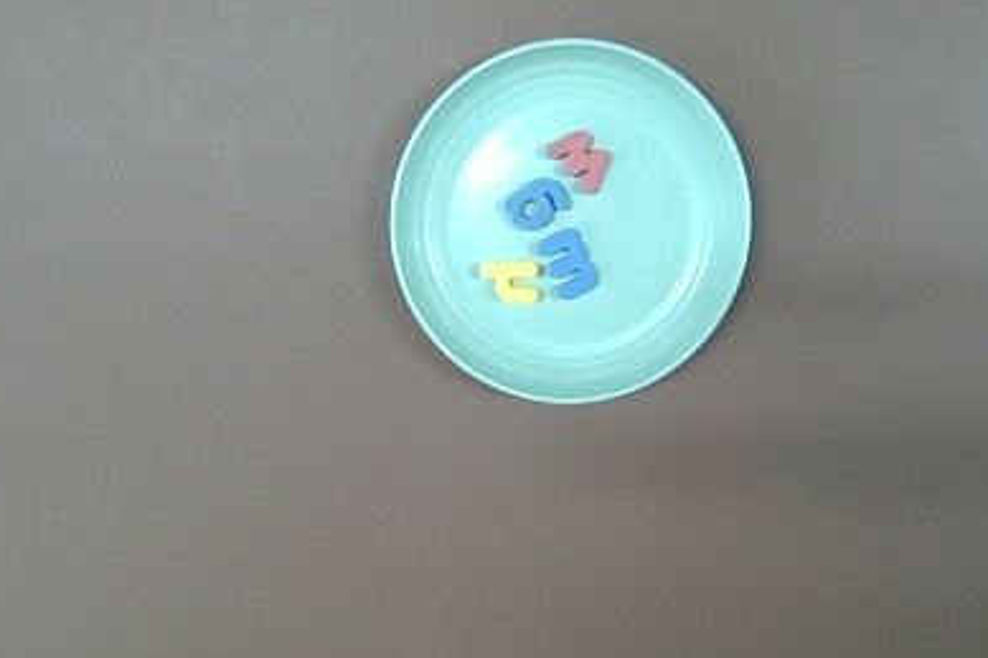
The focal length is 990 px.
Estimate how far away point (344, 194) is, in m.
0.572
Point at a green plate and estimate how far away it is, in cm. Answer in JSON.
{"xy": [697, 303], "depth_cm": 56.0}
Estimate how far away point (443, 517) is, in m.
0.614
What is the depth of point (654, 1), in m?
0.540
